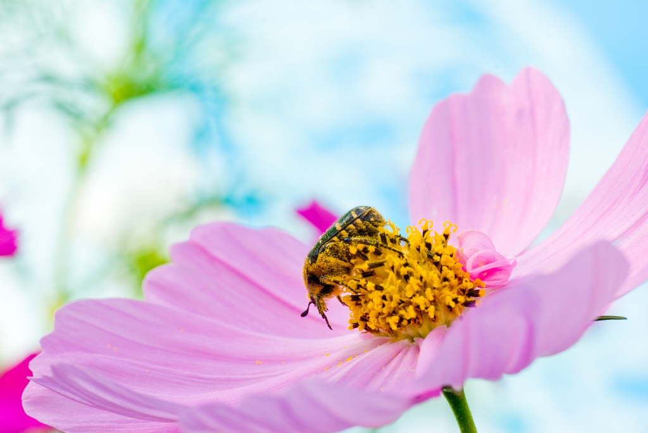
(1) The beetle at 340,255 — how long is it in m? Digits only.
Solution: 0.011
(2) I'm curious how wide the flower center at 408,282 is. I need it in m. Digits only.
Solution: 0.012
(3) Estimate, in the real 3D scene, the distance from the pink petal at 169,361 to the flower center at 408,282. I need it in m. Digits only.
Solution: 0.022
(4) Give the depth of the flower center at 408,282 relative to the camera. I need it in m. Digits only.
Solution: 0.088
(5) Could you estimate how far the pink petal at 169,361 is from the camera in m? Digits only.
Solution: 0.091
